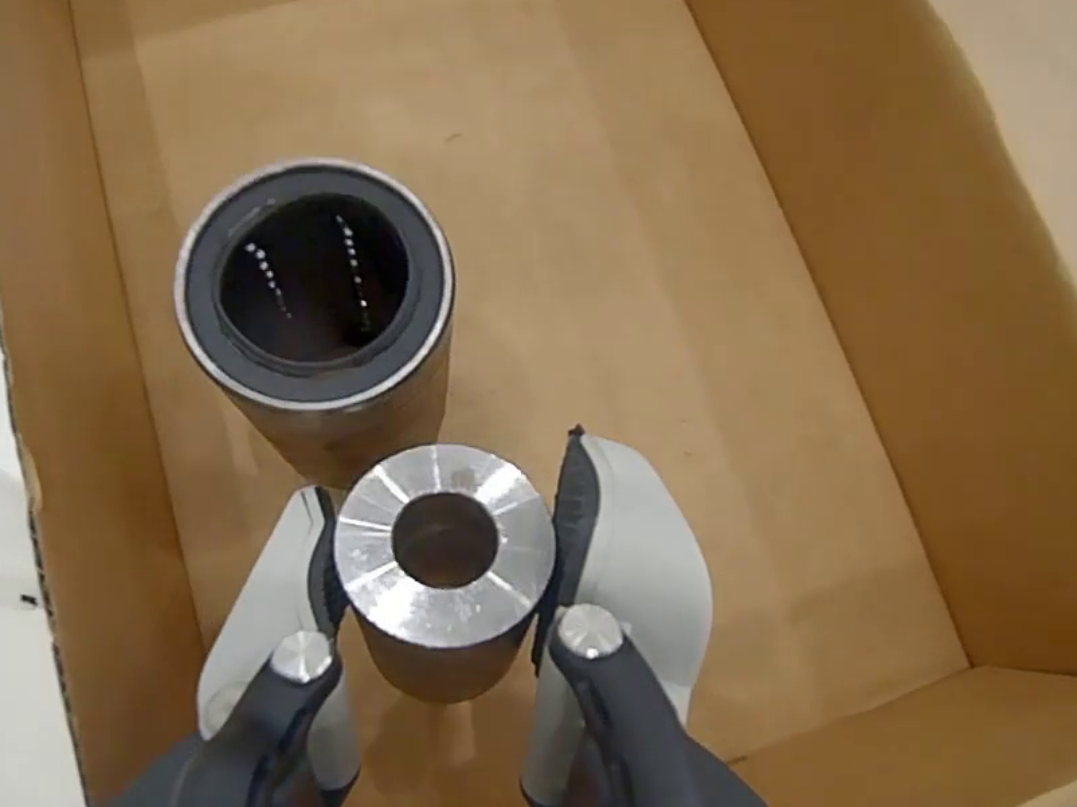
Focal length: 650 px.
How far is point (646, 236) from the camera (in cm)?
19.3
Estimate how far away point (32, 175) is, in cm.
14.7
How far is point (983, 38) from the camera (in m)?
0.139
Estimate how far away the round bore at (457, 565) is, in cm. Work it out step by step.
Physical size ~ 3.6 cm
Opposite edges: (355, 611), (550, 524)
Size in the image = sqrt((550 - 355)**2 + (611 - 524)**2) = 214 px
Distance from the camera = focal length * physical size / size in the image = 650 * 3.6 / 214 = 10.9 cm
